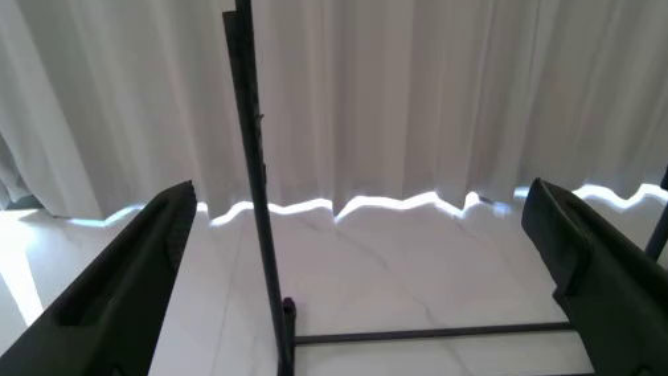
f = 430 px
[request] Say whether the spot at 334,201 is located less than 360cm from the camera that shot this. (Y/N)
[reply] Y
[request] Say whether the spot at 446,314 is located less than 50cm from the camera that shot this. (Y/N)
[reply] N
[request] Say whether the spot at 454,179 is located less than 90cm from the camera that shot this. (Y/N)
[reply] N
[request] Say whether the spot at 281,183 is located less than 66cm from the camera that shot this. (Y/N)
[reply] N
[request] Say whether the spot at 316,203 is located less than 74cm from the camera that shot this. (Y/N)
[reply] N
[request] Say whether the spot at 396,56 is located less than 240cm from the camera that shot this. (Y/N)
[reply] Y
